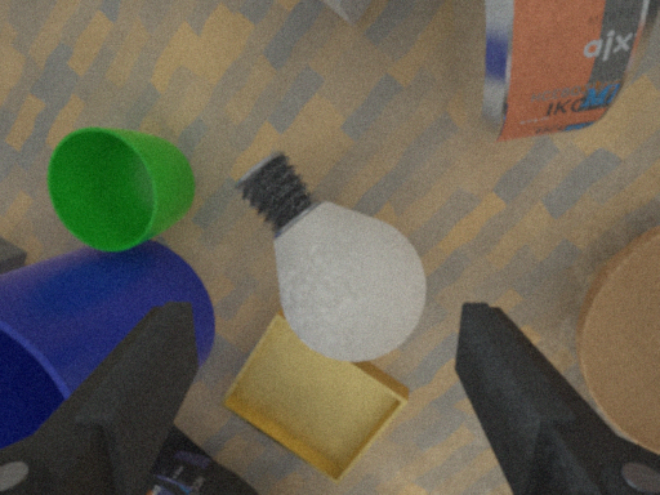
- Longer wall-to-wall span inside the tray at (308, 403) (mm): 70
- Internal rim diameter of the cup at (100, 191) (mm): 48
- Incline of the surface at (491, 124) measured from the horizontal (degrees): 73
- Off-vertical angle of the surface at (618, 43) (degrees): 54
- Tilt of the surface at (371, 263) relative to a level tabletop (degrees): 42
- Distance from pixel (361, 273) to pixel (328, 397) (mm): 102
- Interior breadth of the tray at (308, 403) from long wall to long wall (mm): 59
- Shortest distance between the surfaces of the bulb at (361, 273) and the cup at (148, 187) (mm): 31
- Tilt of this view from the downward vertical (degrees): 19
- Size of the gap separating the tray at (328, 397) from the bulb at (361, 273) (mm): 14
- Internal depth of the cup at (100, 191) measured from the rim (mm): 29
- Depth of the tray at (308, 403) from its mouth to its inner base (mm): 9
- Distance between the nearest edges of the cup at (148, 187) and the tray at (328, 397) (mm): 64
